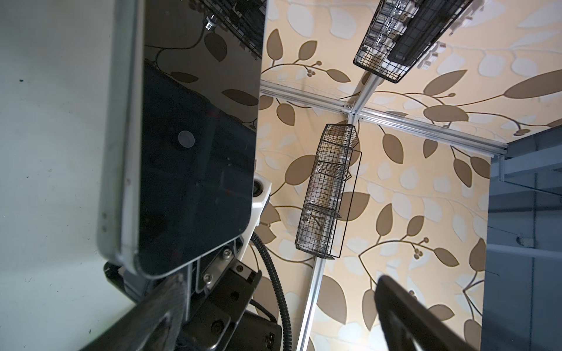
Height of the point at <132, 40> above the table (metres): 0.216
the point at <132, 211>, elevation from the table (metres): 0.226
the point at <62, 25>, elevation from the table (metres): 0.000
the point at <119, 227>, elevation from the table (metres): 0.224
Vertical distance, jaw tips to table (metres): 0.276
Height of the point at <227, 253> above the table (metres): 0.230
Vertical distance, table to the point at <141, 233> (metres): 0.229
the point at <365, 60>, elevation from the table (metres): 0.318
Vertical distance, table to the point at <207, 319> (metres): 0.235
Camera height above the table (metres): 0.275
